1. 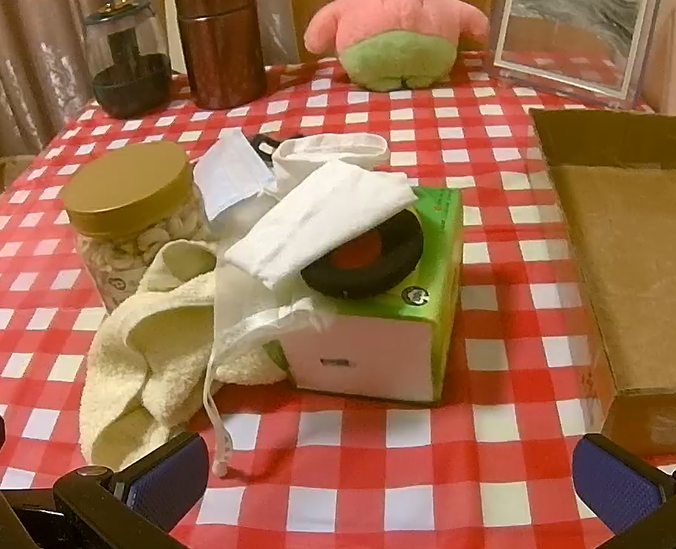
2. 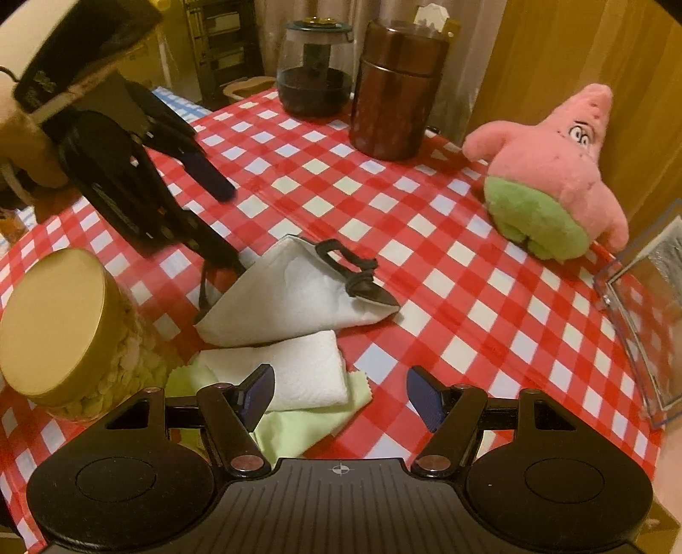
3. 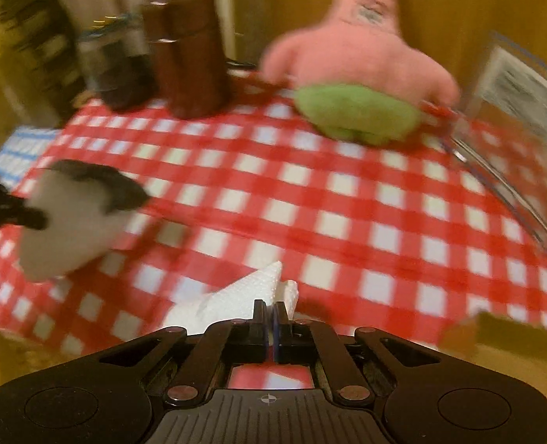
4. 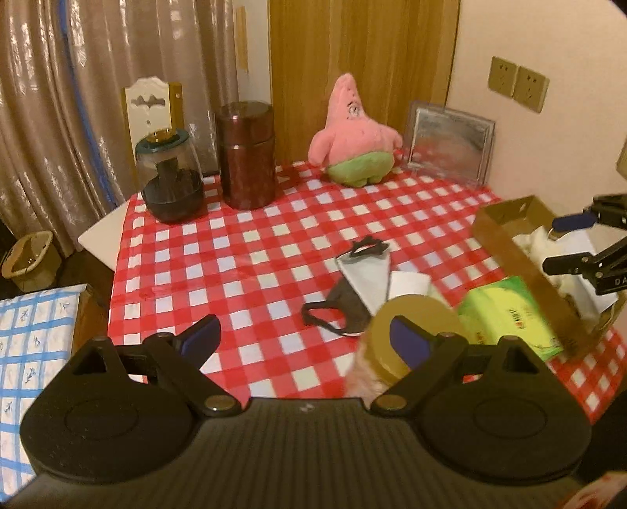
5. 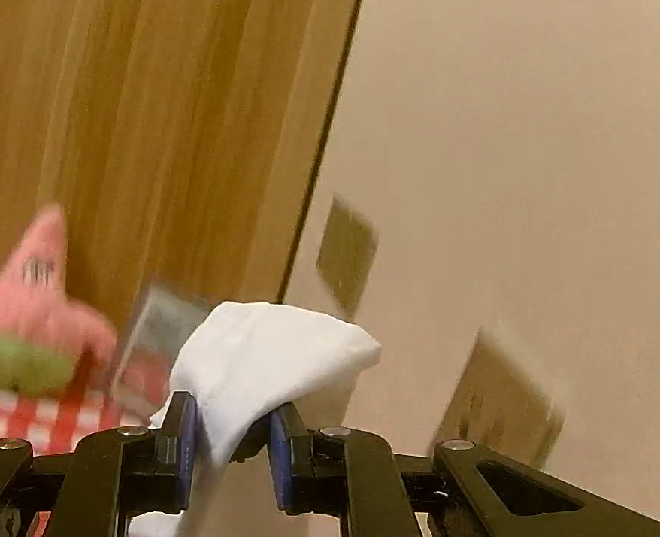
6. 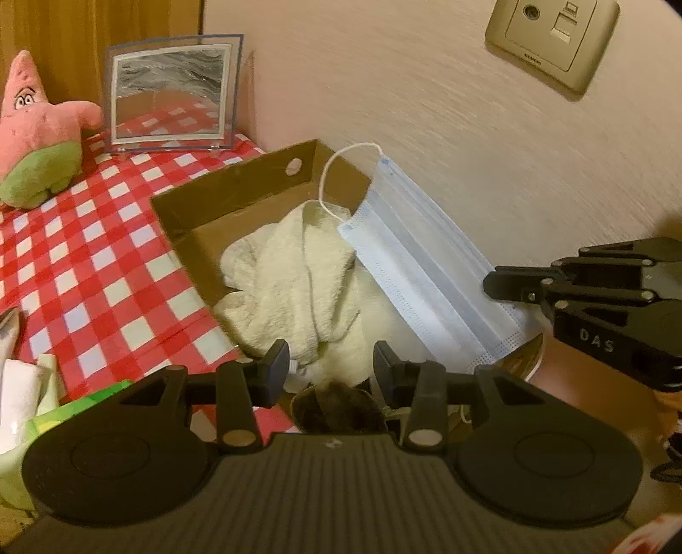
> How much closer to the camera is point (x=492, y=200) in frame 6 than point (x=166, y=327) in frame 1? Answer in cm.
8.7 cm
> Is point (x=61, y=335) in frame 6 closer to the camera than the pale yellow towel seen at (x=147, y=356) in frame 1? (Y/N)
Y
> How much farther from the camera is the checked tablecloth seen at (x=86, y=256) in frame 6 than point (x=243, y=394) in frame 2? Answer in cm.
17.9 cm
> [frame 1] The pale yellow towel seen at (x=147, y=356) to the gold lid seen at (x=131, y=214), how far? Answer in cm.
8.8 cm
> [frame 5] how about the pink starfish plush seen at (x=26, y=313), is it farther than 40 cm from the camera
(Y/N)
Y
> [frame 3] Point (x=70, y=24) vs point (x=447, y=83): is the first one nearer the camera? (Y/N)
N
